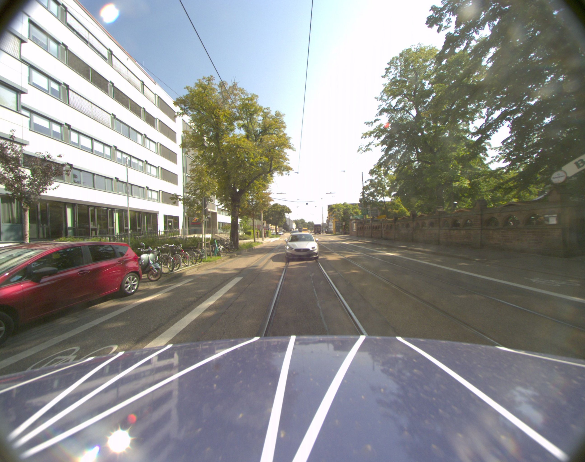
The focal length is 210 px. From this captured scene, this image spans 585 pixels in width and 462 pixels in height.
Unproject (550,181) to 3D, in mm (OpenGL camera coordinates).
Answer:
(10679, 2167, -8556)

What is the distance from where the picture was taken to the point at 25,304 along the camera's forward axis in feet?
11.2

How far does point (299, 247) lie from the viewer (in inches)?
412

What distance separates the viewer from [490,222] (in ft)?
37.4

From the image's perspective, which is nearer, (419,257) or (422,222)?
(419,257)

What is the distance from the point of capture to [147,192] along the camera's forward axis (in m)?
24.3

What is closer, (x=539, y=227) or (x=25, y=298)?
(x=25, y=298)

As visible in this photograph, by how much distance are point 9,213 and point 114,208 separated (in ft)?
26.5

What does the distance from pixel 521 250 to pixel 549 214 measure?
1.93 meters

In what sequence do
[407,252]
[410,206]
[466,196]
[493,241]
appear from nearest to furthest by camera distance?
1. [493,241]
2. [407,252]
3. [466,196]
4. [410,206]

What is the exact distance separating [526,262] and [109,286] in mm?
14491

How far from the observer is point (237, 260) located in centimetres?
1243

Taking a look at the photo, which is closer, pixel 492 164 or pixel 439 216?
pixel 439 216

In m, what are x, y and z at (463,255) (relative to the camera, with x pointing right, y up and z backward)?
(8.86, -1.18, -10.73)

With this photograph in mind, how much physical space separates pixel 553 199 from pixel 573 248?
2.05m

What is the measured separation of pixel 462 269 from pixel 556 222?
433cm

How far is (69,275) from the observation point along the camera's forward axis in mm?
4298

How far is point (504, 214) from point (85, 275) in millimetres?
16439

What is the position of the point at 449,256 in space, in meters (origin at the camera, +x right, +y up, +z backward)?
(8.29, -1.21, -10.95)

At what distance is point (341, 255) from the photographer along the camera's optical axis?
42.8ft

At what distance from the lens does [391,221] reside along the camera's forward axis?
23.4m

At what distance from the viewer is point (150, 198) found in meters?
25.9

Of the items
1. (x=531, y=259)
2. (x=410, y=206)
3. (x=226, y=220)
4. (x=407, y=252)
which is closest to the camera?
(x=531, y=259)
